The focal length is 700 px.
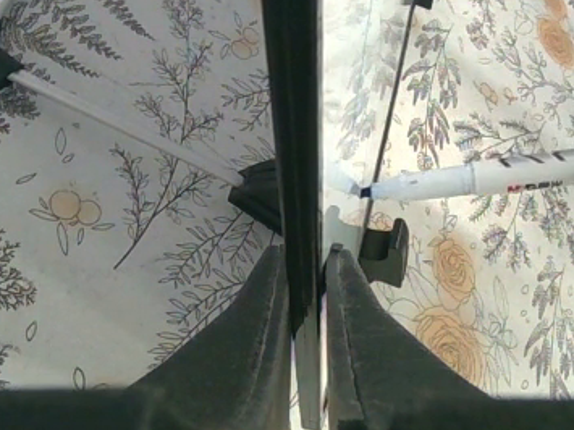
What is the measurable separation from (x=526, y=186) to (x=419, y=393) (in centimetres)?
13.1

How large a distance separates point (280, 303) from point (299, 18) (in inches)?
1.96

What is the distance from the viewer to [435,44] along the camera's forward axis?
374 millimetres

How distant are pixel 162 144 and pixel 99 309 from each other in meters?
0.065

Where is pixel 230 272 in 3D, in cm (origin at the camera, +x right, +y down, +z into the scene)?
(-2.0, 2.0, 25.1)

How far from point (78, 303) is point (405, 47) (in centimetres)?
22.0

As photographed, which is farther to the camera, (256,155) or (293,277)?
(256,155)

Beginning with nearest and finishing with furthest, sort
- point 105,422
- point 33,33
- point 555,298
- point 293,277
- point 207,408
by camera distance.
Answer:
point 105,422 < point 207,408 < point 293,277 < point 33,33 < point 555,298

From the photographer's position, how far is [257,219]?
26.4 cm

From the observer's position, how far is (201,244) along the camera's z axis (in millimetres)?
247

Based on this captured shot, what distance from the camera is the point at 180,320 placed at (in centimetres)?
23.1

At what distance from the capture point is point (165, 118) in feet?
0.845

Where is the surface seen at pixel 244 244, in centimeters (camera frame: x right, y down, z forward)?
(-1.5, 1.1, 25.9)

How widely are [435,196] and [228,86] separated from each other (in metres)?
0.114

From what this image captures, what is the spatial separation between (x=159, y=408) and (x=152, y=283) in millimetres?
200

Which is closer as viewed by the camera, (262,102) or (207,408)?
(207,408)

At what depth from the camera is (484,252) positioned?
33.1 centimetres

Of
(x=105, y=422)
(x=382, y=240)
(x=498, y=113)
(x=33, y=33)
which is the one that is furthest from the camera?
(x=498, y=113)

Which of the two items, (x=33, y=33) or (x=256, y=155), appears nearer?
(x=33, y=33)

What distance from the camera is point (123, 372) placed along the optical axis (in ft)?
0.706

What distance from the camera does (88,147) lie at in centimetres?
23.6

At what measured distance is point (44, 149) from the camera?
0.227 metres

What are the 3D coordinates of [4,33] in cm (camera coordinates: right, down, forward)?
(-9.5, -6.1, 23.4)
